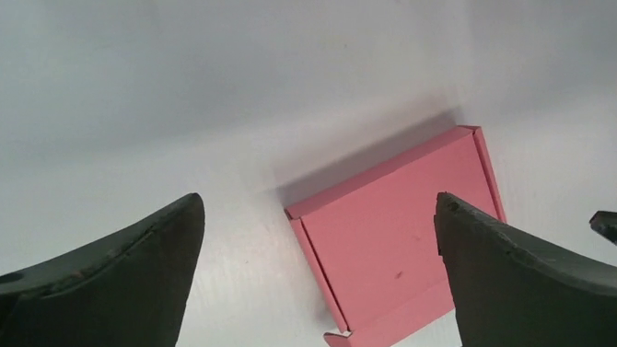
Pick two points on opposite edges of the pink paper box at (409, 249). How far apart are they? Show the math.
Actual size ≈ 10.6 cm
Edges: (371, 168), (441, 315)
Size in pixels = √((441 − 371)² + (315 − 168)²) = 163 px
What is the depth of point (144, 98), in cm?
21.0
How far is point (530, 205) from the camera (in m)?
0.292
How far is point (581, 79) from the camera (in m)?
0.287
